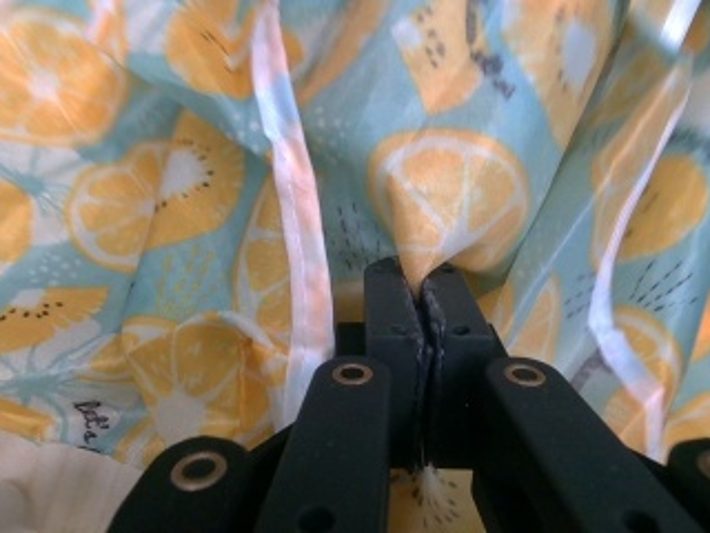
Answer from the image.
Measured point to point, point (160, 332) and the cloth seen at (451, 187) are 9 cm apart.
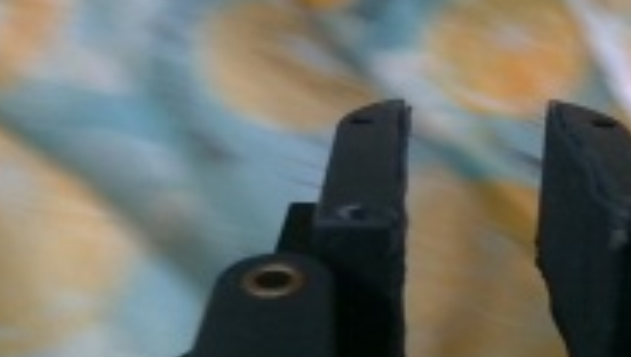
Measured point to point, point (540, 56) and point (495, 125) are 3 cm apart.
